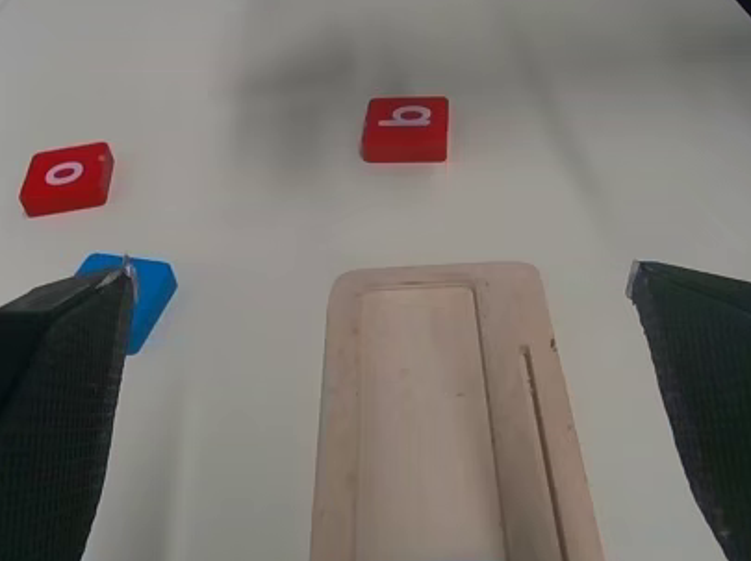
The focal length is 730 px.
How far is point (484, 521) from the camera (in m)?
0.160
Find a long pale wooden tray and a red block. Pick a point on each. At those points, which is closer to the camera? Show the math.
Long pale wooden tray: at (447, 441), depth ≈ 17.6 cm
Red block: at (69, 178), depth ≈ 28.1 cm
Depths: 17.6 < 28.1
Closer: long pale wooden tray
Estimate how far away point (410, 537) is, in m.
0.158
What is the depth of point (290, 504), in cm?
17.3
